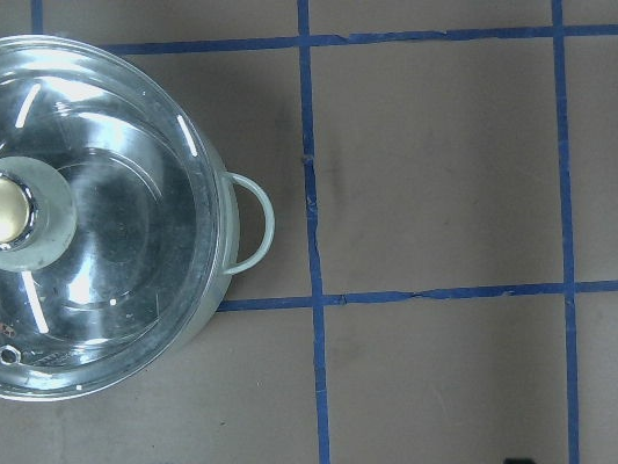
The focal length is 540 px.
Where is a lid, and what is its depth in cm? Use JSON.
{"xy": [121, 290], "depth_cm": 43.3}
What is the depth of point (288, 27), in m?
0.492
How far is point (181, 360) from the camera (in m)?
0.497
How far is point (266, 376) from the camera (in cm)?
49.9
